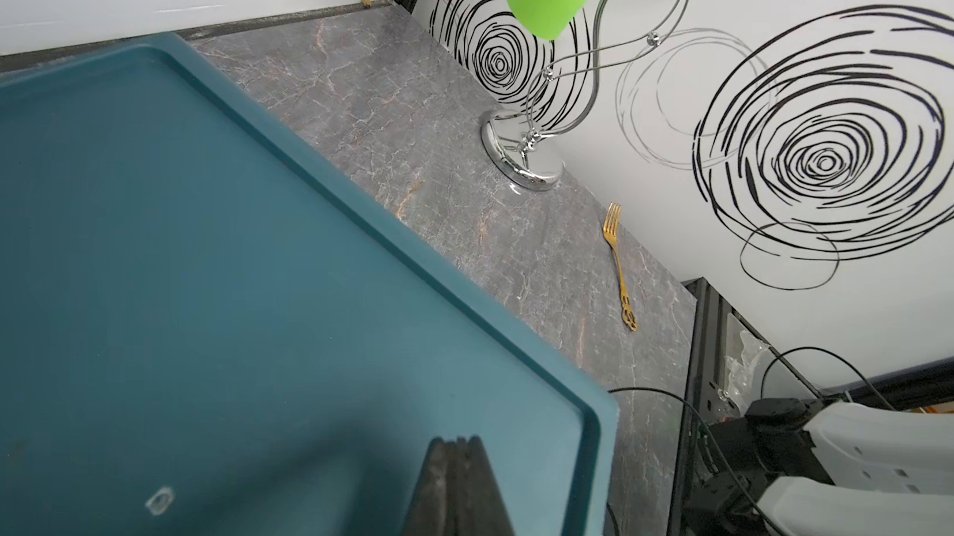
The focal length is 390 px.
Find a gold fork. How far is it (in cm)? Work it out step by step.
Position in the image: (613, 210)
Endpoints: (610, 204), (626, 325)
Span in the image = √((626 − 610)² + (325 − 204)²) = 122 px
Physical span ≈ 18.9 cm
Distance = focal length × physical span / span in the image = 390 × 18.9 / 122 = 60.4 cm
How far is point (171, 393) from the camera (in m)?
0.089
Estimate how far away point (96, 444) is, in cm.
7.9
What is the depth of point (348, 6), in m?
0.634
